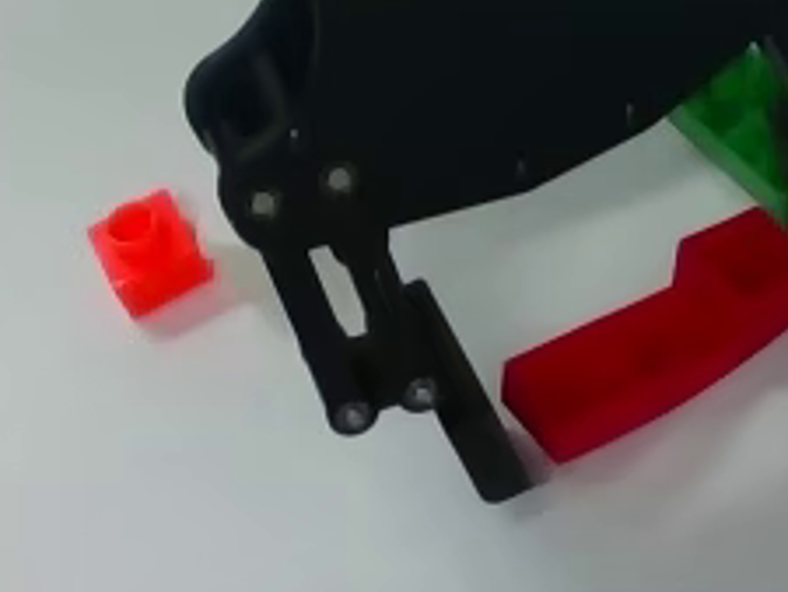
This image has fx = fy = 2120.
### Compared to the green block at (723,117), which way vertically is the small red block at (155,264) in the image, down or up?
Down

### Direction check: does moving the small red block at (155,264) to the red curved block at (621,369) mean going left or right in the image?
Right

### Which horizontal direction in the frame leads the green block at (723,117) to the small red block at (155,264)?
Left

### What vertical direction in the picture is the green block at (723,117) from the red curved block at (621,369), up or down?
Up

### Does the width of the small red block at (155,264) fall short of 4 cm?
Yes

